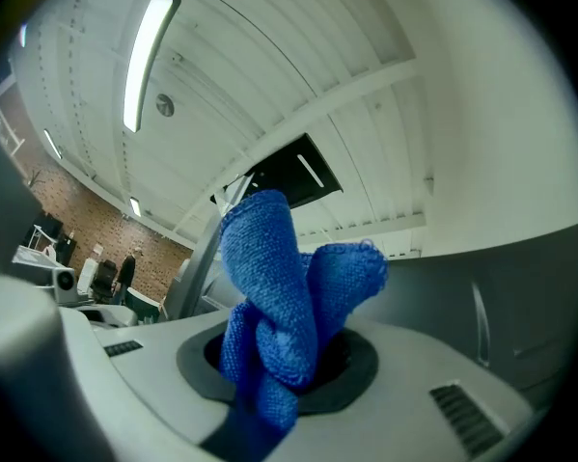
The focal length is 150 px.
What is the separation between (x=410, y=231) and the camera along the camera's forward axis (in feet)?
5.69

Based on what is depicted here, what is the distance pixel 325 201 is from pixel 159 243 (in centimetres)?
465.8

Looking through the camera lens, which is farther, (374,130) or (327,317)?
(374,130)

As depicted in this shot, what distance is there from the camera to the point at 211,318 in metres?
0.07

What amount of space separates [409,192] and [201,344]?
2015mm

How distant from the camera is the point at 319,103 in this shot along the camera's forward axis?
82.0 cm

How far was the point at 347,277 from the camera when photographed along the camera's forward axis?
0.210ft

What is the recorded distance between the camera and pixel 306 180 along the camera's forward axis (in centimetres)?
21.3

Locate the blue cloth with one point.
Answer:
[274,274]

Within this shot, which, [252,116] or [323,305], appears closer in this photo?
[323,305]

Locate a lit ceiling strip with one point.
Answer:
(148, 62)

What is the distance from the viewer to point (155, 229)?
3.37 meters

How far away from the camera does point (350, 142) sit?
3.628ft

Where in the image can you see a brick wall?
(90, 236)

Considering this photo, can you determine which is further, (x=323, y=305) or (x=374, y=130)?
(x=374, y=130)

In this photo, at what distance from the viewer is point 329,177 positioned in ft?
0.65

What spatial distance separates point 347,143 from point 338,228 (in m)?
1.48

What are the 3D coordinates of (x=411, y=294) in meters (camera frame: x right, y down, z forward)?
(2.145, 1.110, 2.003)

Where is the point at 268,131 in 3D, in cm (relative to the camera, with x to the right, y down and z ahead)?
(-17.6, -89.8, 114.8)

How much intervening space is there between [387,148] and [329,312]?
1.52 metres
